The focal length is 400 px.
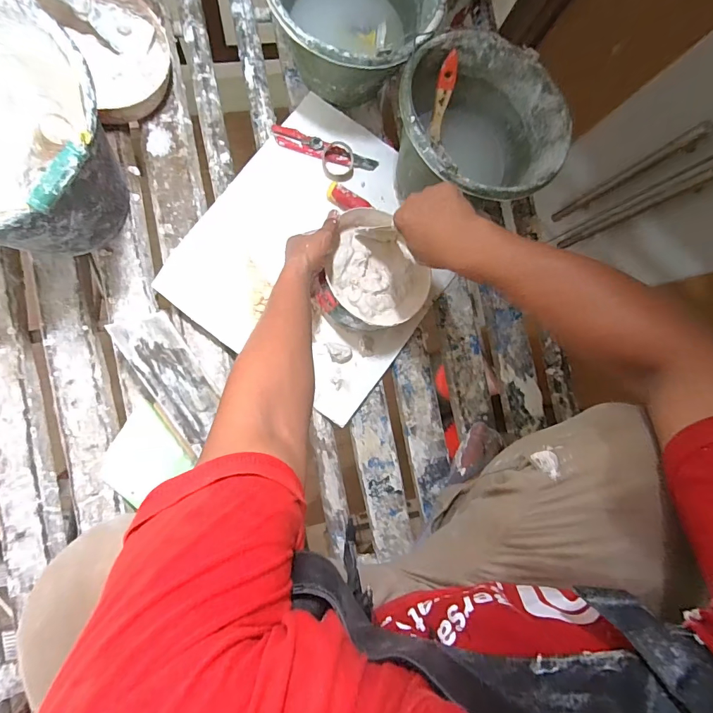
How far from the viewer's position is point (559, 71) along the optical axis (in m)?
1.383

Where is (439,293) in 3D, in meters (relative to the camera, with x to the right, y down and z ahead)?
(0.144, -0.111, 0.698)

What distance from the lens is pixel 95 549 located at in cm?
28.2

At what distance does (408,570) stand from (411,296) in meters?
0.380

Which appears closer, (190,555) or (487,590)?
(190,555)

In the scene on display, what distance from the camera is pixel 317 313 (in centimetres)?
65.5

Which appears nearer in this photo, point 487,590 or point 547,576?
point 487,590

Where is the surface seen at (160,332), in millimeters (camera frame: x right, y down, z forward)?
(-302, -39, 613)

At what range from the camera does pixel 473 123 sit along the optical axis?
0.651 m

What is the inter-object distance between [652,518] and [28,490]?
2.470 ft

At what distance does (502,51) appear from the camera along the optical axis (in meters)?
0.566

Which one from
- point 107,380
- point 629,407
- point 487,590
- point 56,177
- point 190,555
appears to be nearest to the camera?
point 190,555

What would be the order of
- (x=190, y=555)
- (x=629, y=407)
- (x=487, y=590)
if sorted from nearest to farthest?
(x=190, y=555)
(x=487, y=590)
(x=629, y=407)

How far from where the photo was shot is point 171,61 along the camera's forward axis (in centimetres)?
64.6

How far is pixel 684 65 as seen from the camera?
3.449 ft

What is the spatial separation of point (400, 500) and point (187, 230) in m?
0.571

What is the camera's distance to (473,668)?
23.5 cm

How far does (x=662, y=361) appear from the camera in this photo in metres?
0.318

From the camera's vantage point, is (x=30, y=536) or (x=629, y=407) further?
(x=30, y=536)

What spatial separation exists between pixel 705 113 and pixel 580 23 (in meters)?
0.509

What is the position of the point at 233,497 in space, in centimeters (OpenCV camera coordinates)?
(-8.1, 9.2, 26.6)

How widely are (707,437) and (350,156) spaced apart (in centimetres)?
59.5

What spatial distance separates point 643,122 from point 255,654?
160.4 centimetres
